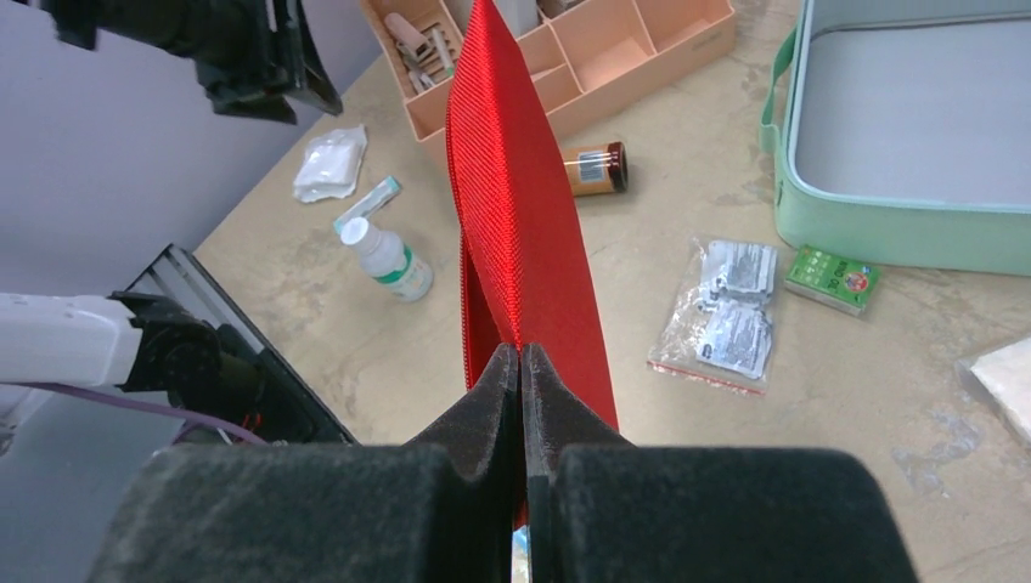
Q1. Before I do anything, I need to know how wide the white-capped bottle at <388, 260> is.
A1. Approximately 4.3 centimeters.

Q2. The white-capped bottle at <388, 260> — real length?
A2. Looks like 10.2 centimeters.

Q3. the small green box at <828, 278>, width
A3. Approximately 3.7 centimeters.

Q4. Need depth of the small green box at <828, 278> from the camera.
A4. That's 38.5 centimeters.

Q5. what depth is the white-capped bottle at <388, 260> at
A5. Roughly 47.4 centimeters.

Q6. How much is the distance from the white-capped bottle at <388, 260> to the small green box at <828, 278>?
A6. I get 35.7 centimeters.

